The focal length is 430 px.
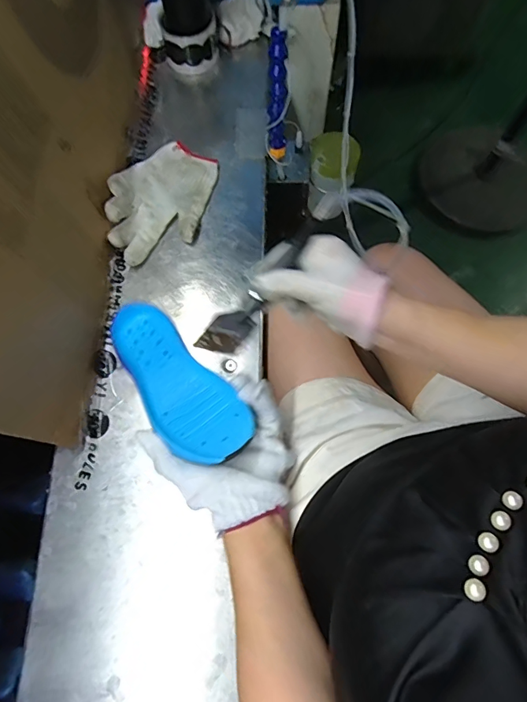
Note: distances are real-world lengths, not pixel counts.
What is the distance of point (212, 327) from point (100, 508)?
270mm

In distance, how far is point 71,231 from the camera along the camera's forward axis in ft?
1.50

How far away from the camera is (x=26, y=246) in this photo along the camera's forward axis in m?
0.38

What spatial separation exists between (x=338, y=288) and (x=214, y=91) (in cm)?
51.4

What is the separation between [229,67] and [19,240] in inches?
19.43

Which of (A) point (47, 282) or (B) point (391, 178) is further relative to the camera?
(B) point (391, 178)

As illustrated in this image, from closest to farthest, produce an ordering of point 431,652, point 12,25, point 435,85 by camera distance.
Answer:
point 431,652, point 12,25, point 435,85

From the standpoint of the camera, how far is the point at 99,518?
1.591ft

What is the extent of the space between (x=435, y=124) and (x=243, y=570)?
1309 millimetres

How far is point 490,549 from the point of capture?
23.0 cm

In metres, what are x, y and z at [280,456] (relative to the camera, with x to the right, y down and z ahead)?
(0.017, 0.106, 0.434)

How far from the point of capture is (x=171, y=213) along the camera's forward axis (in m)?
0.58

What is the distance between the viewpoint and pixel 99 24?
517 millimetres

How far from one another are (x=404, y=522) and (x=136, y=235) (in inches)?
18.38

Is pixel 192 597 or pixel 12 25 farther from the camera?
pixel 192 597

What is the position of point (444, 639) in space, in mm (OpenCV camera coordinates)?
(88, 141, 211)

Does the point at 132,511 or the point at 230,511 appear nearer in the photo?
the point at 230,511

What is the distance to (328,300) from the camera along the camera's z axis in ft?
1.15

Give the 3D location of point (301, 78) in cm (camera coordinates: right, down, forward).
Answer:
(7.0, -50.2, 79.8)

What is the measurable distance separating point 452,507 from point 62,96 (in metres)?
0.51

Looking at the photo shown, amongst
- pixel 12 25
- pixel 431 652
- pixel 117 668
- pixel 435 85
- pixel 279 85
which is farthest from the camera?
pixel 435 85

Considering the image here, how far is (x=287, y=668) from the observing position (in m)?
0.33

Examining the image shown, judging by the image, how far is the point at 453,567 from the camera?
0.777ft
